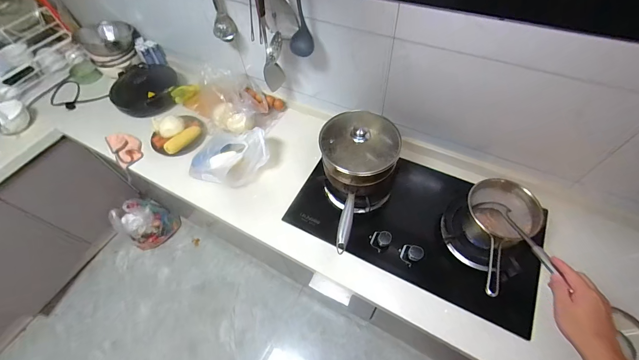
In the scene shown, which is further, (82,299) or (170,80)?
(82,299)

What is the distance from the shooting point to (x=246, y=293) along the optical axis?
5.641ft

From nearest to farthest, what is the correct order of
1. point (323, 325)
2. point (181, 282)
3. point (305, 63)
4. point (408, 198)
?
point (408, 198)
point (305, 63)
point (323, 325)
point (181, 282)

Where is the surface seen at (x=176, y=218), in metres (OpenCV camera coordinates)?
(-1.003, 0.266, 2.023)

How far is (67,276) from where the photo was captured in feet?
6.132

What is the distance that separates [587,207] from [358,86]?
2.906ft

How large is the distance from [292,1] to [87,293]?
2.195 metres

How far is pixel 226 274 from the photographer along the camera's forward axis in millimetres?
1752

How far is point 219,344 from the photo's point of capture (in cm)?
159.7

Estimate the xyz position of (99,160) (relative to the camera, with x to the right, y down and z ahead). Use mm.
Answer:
(-1290, -112, 1695)

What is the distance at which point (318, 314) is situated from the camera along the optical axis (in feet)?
5.364

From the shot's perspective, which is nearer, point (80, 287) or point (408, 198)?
point (408, 198)

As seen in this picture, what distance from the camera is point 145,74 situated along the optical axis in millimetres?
1391

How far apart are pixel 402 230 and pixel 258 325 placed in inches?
43.97

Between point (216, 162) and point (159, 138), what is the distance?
1.406 feet

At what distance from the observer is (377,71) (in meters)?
0.936

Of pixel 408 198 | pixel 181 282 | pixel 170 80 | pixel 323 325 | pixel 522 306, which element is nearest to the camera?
pixel 522 306

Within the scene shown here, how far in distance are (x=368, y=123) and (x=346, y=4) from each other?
34.6 centimetres

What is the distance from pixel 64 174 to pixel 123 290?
2.567ft

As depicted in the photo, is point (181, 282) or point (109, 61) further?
point (181, 282)

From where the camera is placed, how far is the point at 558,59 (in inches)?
40.15

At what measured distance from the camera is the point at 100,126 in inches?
59.57

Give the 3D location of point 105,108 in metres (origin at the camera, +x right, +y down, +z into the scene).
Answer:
(-1.109, -0.371, 1.501)
